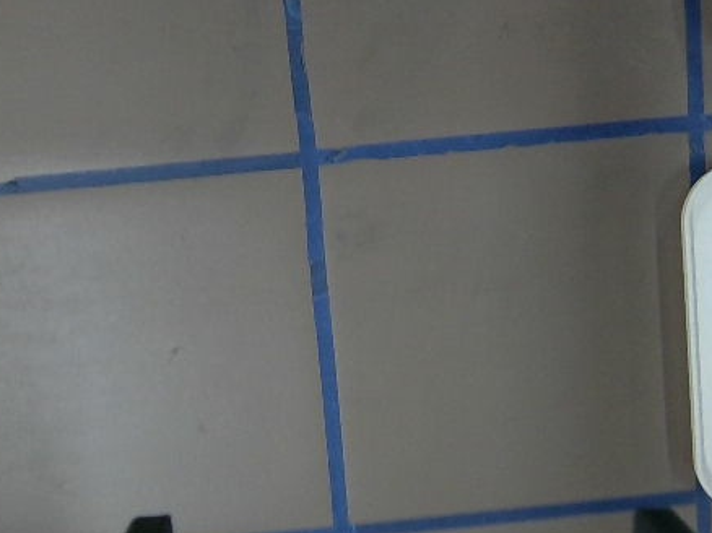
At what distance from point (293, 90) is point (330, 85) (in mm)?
22

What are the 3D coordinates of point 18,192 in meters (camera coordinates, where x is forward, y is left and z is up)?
(0.450, 0.203, 0.044)

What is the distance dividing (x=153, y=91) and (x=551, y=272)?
26.6 cm

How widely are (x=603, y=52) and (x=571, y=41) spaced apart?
21 mm

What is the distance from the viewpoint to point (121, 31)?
1.441 ft

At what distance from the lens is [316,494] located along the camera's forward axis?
487 mm

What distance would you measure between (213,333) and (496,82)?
231 mm

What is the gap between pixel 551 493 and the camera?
494mm

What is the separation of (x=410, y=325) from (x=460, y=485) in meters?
0.110

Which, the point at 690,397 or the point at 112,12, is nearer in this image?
the point at 112,12

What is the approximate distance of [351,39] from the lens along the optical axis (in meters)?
0.446

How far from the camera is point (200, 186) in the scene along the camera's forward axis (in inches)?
17.91

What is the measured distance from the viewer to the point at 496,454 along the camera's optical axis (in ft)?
1.604

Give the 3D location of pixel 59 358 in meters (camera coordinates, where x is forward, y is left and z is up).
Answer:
(0.466, 0.184, -0.057)

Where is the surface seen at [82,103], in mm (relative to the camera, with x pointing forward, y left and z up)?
(444, 162, 97)

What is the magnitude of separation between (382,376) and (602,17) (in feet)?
0.836

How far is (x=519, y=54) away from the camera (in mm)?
452

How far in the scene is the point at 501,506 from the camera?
19.45 inches

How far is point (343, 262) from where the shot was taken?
1.528 feet

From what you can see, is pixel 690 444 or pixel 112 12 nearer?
pixel 112 12

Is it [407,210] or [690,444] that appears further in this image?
[690,444]
